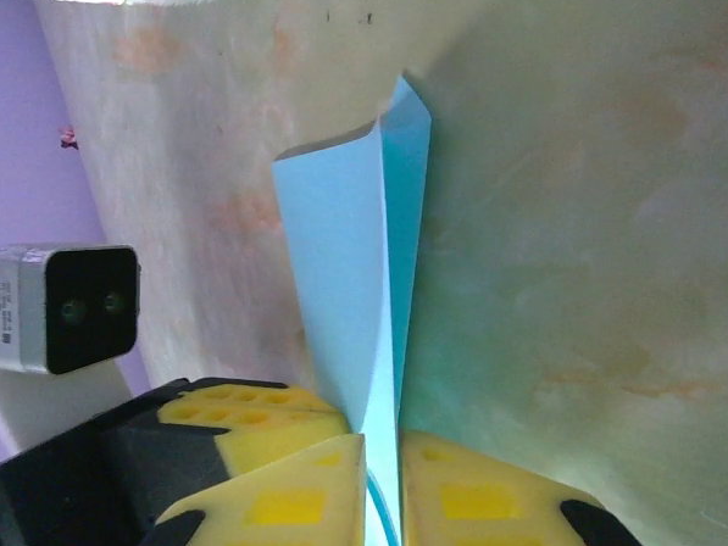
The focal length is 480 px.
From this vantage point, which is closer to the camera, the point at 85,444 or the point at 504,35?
the point at 504,35

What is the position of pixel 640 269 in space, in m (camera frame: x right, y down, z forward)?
(0.042, 0.000, 0.072)

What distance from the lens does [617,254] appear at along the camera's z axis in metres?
0.074

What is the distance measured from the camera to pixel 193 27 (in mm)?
189

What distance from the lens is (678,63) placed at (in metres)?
0.060

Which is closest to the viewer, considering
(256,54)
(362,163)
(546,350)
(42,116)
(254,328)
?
(546,350)

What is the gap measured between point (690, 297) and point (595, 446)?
0.035m

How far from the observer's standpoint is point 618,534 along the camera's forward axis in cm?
5.6

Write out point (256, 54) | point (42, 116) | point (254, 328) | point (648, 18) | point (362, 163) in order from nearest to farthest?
point (648, 18)
point (362, 163)
point (256, 54)
point (254, 328)
point (42, 116)

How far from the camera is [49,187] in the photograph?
630mm

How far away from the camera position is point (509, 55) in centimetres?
8.0

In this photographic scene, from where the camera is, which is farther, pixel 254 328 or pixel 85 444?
pixel 254 328

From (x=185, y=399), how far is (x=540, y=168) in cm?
14.9

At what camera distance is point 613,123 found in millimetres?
69

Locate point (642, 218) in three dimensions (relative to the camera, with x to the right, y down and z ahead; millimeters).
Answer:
(41, -8, 69)

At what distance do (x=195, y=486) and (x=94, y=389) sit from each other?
0.203 feet

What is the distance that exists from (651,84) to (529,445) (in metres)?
0.073

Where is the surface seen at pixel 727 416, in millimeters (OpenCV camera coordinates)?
(52, 21, 67)

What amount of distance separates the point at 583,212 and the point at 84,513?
0.164 m

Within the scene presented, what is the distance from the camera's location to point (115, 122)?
0.364m

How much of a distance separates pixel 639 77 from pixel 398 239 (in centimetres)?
5.6

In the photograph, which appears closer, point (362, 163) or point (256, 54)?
point (362, 163)

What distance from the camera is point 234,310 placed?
0.241 meters
